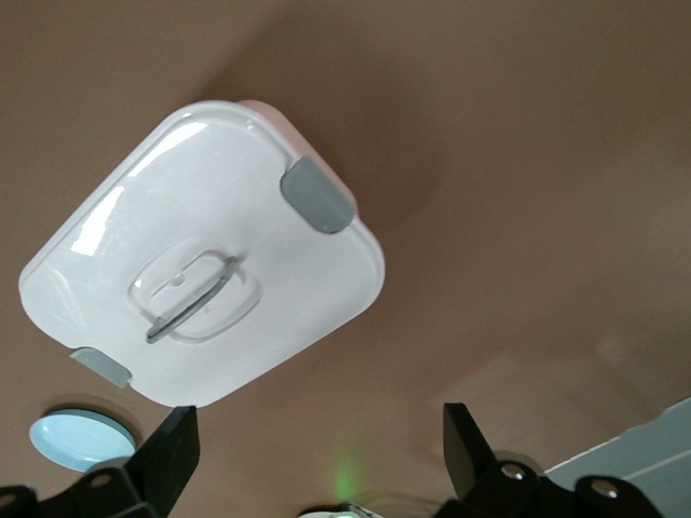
Is the camera more than 20 cm away from the spot at x=52, y=315? (Y/N)
Y
What's the depth of the spot at x=290, y=479 in this frame? Roughly is fine.
About 84 cm.
Checking: how far is the box seen at x=205, y=259 from my camera right now? Roughly is fine.
Estimated at 37 cm.
I need to know which is nearer the camera, the spot at x=424, y=222 or the spot at x=261, y=303.
The spot at x=261, y=303 is the nearer one.
Give me the range from the camera to the spot at x=30, y=299. Roughly is fine.
It's roughly 40 cm from the lens.
